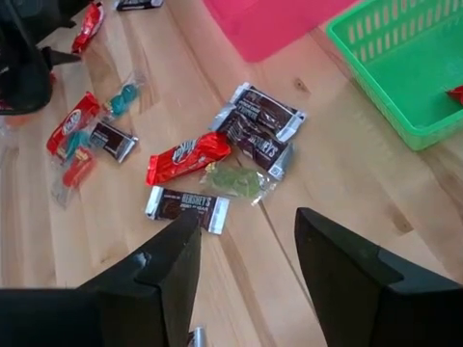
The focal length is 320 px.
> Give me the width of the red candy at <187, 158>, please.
About 2.8 cm.
